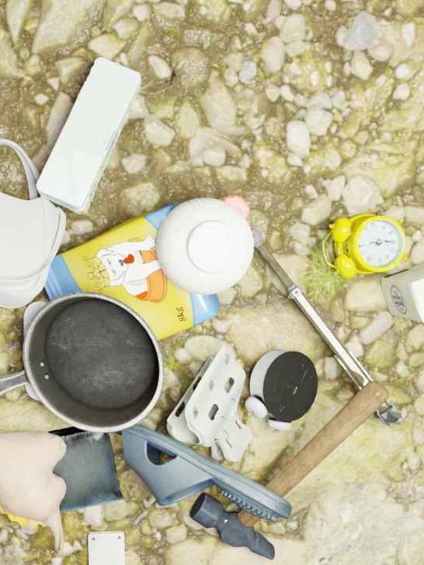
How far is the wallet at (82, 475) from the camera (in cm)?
99.1
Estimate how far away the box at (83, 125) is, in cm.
93.0
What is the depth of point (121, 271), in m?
0.895
